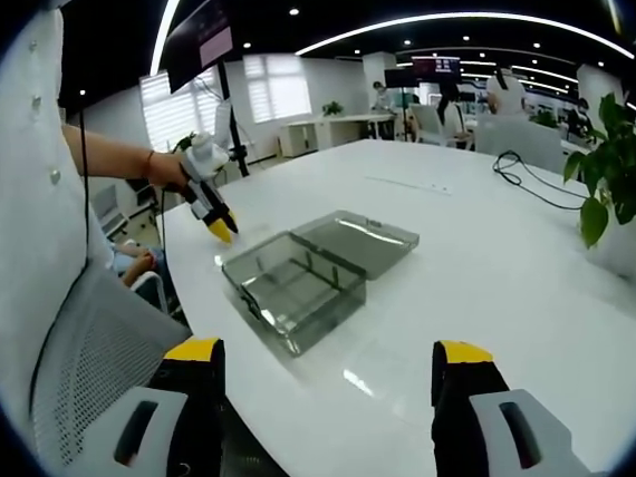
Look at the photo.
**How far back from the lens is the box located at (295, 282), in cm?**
32.0 centimeters

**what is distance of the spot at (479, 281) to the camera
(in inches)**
10.0 inches

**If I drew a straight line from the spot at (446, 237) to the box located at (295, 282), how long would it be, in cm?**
25.3 centimeters

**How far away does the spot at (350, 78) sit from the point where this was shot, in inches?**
220.9 inches

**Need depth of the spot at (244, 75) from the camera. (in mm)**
4201 millimeters

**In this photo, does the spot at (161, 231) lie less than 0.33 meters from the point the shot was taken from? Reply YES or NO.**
NO

